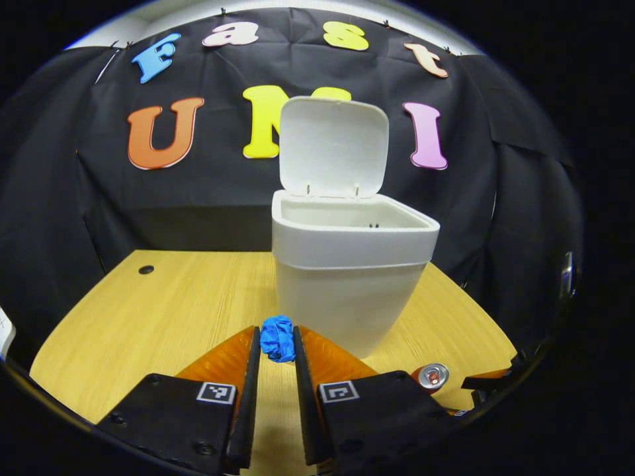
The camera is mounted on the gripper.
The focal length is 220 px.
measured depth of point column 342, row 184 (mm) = 342
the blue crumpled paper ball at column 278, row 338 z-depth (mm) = 121
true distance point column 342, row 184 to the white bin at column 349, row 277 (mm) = 201
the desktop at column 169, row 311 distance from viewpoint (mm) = 331
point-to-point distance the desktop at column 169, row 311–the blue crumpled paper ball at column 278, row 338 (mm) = 365
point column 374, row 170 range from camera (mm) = 338
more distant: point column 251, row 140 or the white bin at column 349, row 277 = point column 251, row 140
